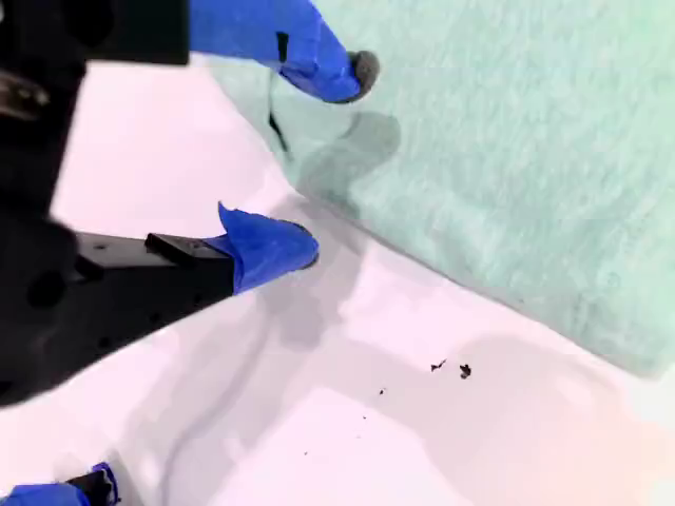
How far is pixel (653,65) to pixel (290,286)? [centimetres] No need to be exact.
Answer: Roughly 13 cm.
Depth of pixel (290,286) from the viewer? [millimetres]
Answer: Its depth is about 163 mm.
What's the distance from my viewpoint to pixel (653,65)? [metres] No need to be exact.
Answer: Somewhere near 0.13 m.
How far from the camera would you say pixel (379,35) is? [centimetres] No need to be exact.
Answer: Close to 17 cm.
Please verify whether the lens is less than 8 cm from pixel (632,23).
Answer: no
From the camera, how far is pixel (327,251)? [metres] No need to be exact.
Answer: 0.16 m, roughly.
